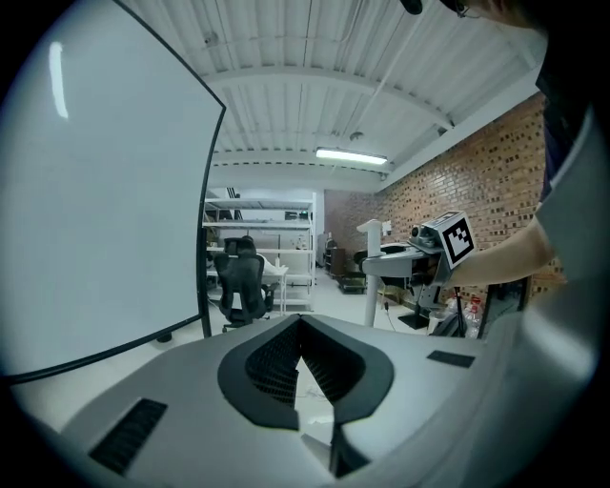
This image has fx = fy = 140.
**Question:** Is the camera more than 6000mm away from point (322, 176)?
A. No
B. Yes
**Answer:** A. No

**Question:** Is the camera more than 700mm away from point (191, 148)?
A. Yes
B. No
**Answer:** B. No

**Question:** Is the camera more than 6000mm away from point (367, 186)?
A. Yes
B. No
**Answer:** B. No

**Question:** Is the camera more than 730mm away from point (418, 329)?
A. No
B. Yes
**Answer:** B. Yes

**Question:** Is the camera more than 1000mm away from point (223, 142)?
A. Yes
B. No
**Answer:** A. Yes

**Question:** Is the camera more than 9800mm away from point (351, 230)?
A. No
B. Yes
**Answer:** A. No

